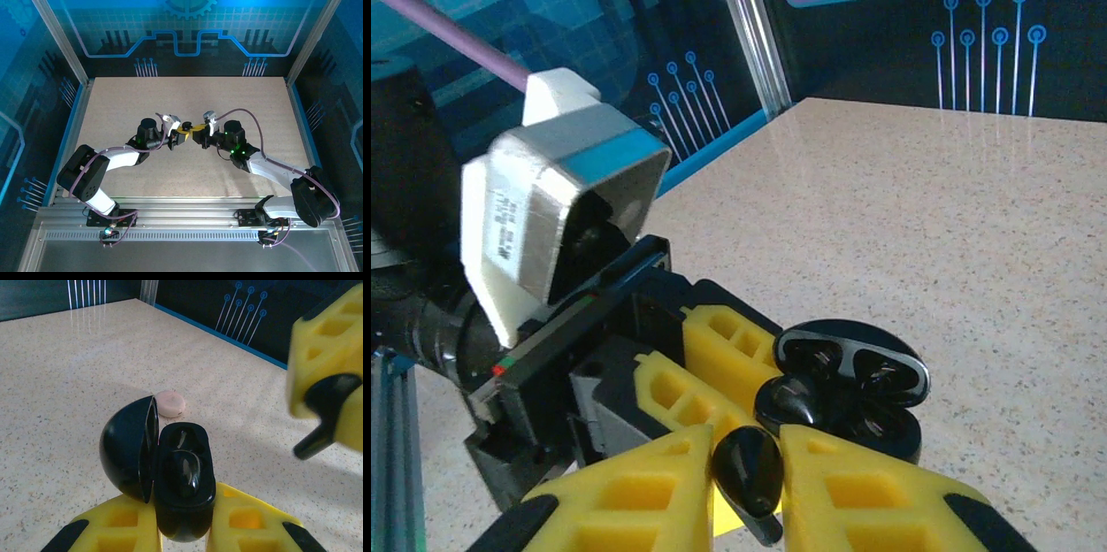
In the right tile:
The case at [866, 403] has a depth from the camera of 0.13 m.
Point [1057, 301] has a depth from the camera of 0.32 m.
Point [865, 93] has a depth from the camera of 0.67 m.
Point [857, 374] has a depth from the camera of 0.14 m.
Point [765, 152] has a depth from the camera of 0.66 m.
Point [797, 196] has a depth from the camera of 0.54 m.
